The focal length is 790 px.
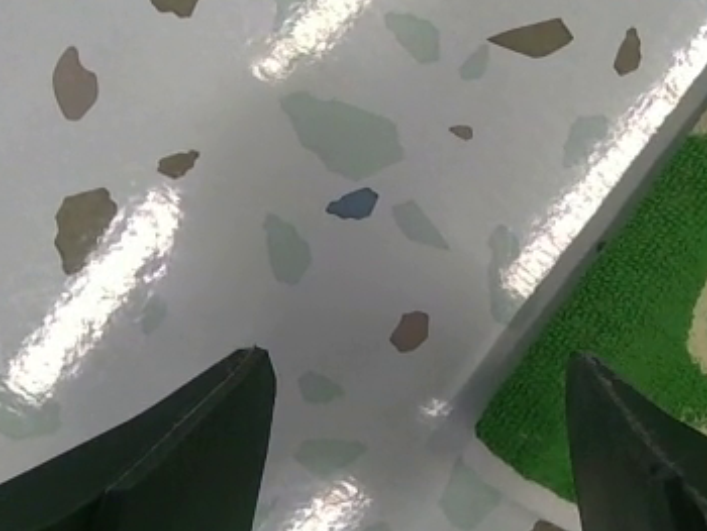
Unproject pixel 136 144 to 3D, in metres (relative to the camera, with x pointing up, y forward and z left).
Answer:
(0.025, 0.170, 0.045)

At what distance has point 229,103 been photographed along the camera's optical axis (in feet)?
0.556

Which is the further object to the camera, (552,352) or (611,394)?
(552,352)

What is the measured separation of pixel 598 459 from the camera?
11.4cm

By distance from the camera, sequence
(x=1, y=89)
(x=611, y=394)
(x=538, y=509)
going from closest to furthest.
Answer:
1. (x=611, y=394)
2. (x=1, y=89)
3. (x=538, y=509)

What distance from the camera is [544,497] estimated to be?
7.49 inches

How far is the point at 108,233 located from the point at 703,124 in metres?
0.132

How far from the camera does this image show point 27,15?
16.4cm

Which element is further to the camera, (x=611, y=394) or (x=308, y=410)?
(x=308, y=410)

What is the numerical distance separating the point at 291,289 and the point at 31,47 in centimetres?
7.2

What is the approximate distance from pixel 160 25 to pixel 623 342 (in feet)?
0.399

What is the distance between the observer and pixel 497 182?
17.5cm

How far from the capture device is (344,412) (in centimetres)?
18.4

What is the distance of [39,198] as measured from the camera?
0.172m

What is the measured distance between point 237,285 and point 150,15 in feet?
0.194

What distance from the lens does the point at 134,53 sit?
16.7 cm

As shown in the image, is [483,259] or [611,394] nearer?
[611,394]

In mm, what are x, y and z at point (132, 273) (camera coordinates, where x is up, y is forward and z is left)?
(-2, 176, 47)

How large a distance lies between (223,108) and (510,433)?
0.095 m

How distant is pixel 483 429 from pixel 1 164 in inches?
4.59

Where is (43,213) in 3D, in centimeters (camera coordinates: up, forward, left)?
(1.1, 17.2, 6.4)

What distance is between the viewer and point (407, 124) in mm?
171

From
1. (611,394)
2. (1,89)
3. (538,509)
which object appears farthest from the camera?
(538,509)
